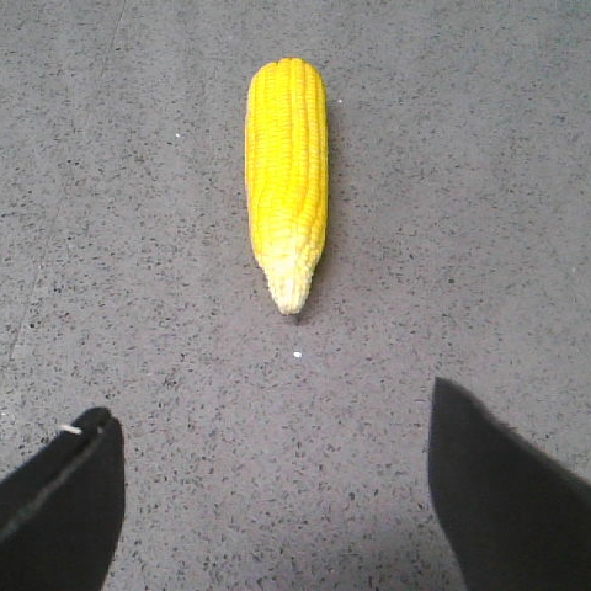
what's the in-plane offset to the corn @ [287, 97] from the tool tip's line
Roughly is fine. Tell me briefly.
That's 1 cm to the right and 5 cm up.
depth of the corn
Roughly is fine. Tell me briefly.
The depth is 37 cm.
